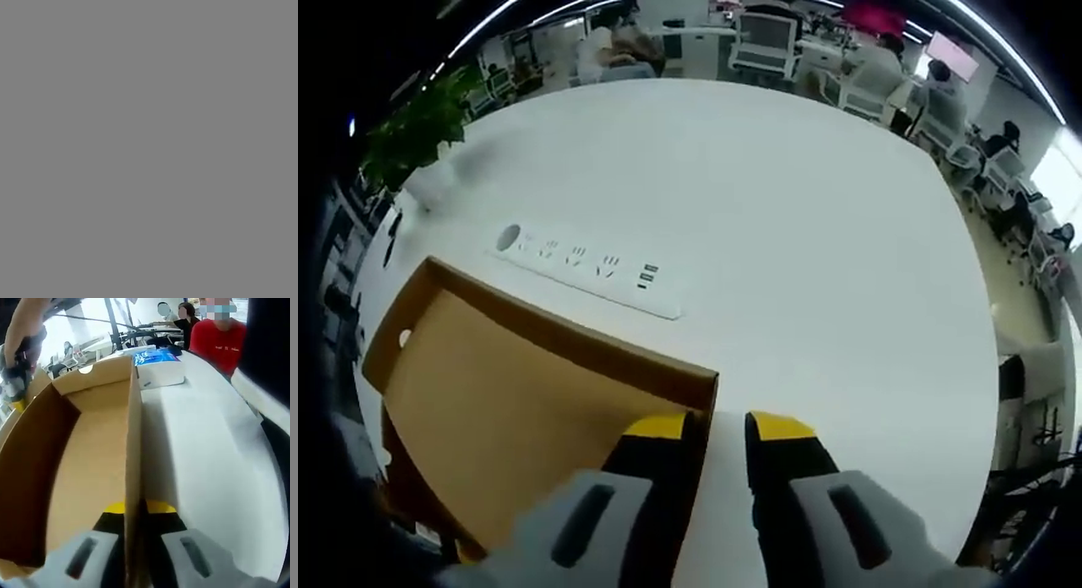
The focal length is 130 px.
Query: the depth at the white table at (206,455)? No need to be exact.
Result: 0.15 m.
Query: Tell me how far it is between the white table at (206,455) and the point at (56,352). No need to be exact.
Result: 4.53 m.
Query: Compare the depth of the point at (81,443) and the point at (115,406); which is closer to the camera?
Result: The point at (81,443).
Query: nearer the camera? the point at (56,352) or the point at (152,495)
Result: The point at (152,495).
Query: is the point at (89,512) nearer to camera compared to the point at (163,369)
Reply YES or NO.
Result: YES.
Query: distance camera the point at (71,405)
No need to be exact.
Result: 0.21 m.
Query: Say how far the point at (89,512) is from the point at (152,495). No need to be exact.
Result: 0.07 m.
